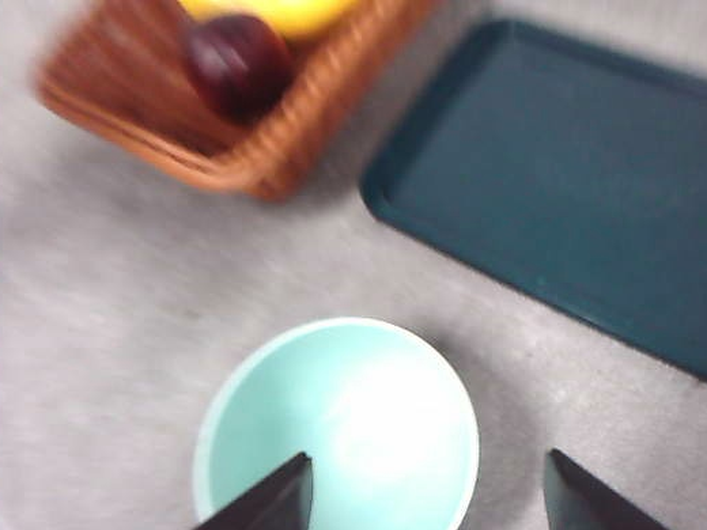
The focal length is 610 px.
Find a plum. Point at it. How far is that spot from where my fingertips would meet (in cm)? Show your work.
Where the fingertips would meet: at (431, 471), depth ~ 12.3 cm
Plum: at (235, 61), depth ~ 35.4 cm
Forward = object depth - fingertip depth = 35.4 - 12.3 = 23.1 cm
Right of the fingertips ~ -11.1 cm
Down from the fingertips ~ -18.1 cm
Total distance = sqrt(forward**2 + right**2 + down**2) = sqrt(23.1**2 + (-11.1)**2 + (-18.1)**2) = 31.4 cm
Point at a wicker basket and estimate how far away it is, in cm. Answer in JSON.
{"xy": [283, 147], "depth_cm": 32.1}
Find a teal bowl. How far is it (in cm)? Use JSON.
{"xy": [339, 454], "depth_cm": 30.8}
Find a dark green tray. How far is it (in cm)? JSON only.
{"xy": [620, 203], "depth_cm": 33.2}
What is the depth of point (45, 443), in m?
0.347
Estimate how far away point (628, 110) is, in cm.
35.3
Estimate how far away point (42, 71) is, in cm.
37.8
